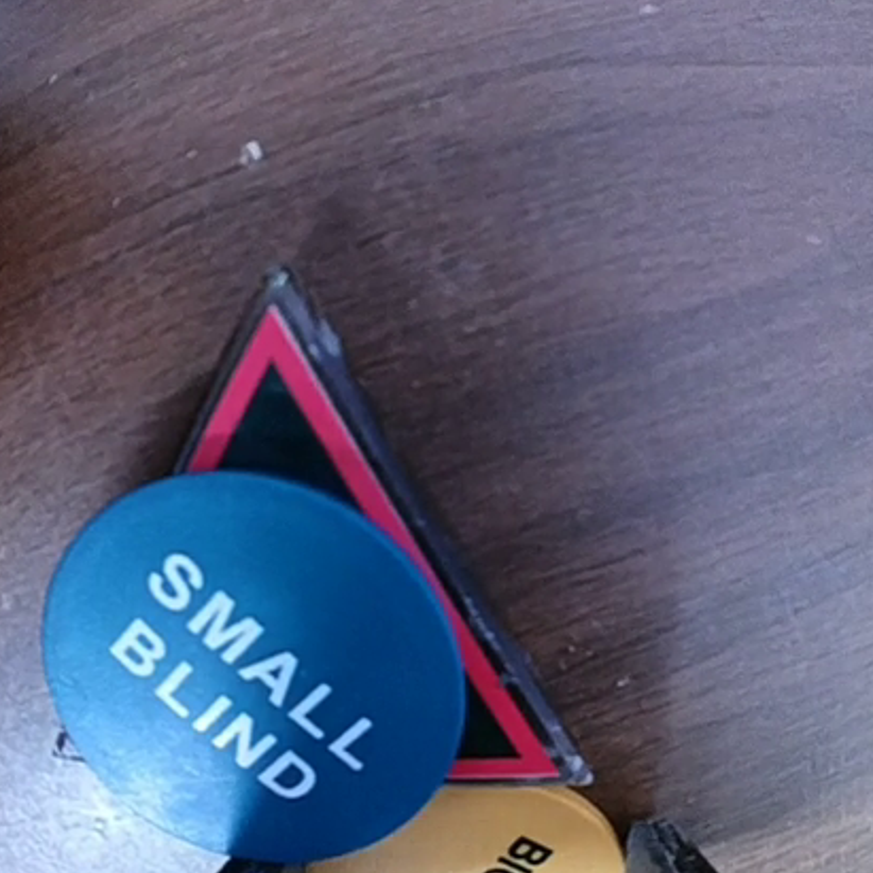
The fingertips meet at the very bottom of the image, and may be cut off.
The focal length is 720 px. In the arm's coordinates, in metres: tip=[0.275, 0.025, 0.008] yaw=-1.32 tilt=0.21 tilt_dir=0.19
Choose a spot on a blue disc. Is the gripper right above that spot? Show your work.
Blue disc: pixel (253, 655)
Spot straight below the gripper: (465, 861)
Error right in the image ≈ -0.022 m
Error up in the image ≈ 0.040 m
Image right, in the arm's axes = (cos(yaw), sin(yaw)) = (cos(-1.32), sin(-1.32)) = (0.248, -0.969)
Image up, in the arm's axes = (-sin(yaw), cos(yaw)) = (0.969, 0.248)
Move = error right × image right + error up × image up = -0.022 × (0.248, -0.969) + 0.040 × (0.969, 0.248) = (0.033, 0.031) m
New position = tip + move = (0.275, 0.025) + (0.033, 0.031) = (0.308, 0.056) m
Distance to move = √(0.033² + 0.031²) = 0.045 m
Lined up (within 0.02 m)? 0.045 ≥ 0.02, so no
